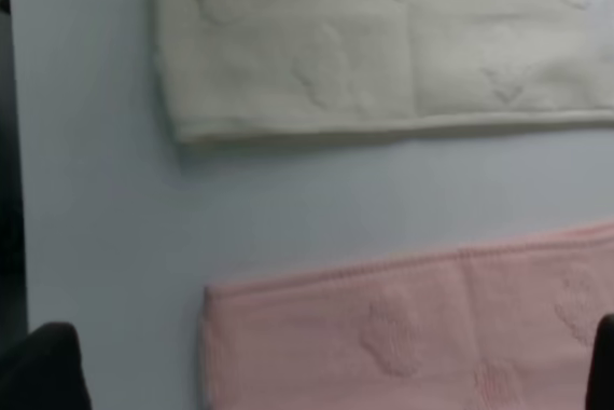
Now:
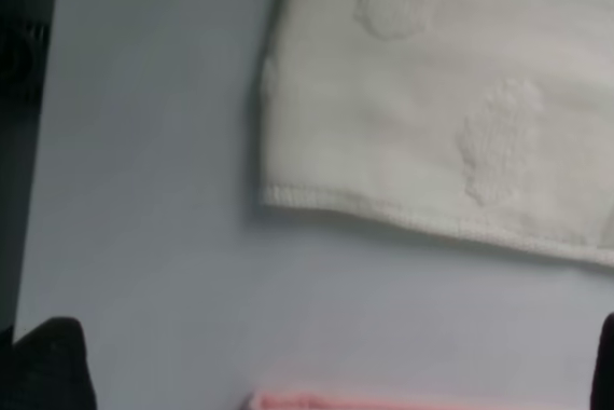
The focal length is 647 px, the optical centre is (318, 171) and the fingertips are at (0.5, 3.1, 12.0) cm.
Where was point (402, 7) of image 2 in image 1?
[229, 2]
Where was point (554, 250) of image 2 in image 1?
[388, 126]
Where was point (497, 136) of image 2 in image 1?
[319, 63]
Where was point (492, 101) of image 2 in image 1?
[309, 43]
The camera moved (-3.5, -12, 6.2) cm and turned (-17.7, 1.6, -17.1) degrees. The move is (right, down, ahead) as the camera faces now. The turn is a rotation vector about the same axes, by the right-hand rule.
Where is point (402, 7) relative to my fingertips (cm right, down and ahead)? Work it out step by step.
Same point in image 1: (229, 2)
Lens distortion: small
Without the rotation = (229, 2) rotated by (17.7, -1.6, 17.1) degrees = (291, -263)
Shift in y = -263 - 7 = -270 px
Pixels from centre = -263 - 171 = -434 px
Depth = (focal length * move down - pixels from centre * move ahead) / shift = (647 * (-12) - (-434) * 6.2) / (-270) = (-7764 - (-2690.8)) / (-270) = -5073.2 / (-270) = 18.8 cm
Right of the camera = (x - centre x) * depth / focal length = (402 - 318) * 18.8 / 647 = 2.4 cm
Down from the camera = (y - centre y) * depth / focal length = (7 - 171) * 18.8 / 647 = -4.8 cm
From the fingertips = (right, down, depth) - fingertips = (2.4, -4.8, 18.8) - (0.5, 3.1, 12.0) = (1.9, -7.9, 6.8) cm
Between the fingers? no
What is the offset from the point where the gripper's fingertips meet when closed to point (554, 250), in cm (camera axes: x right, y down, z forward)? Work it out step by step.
Same point in image 1: (388, 126)
Lens distortion: small
Without the rotation = (388, 126) rotated by (17.7, -1.6, 17.1) degrees = (416, -60)
Shift in y = -60 - 250 = -310 px
Pixels from centre = -60 - 171 = -231 px
Depth = (focal length * move down - pixels from centre * move ahead) / shift = (647 * (-12) - (-231) * 6.2) / (-310) = (-7764 - (-1432.2)) / (-310) = -6331.8 / (-310) = 20.4 cm
Right of the camera = (x - centre x) * depth / focal length = (554 - 318) * 20.4 / 647 = 7.4 cm
Down from the camera = (y - centre y) * depth / focal length = (250 - 171) * 20.4 / 647 = 2.5 cm
From the fingertips = (right, down, depth) - fingertips = (7.4, 2.5, 20.4) - (0.5, 3.1, 12.0) = (6.9, -0.6, 8.4) cm
Between the fingers? no
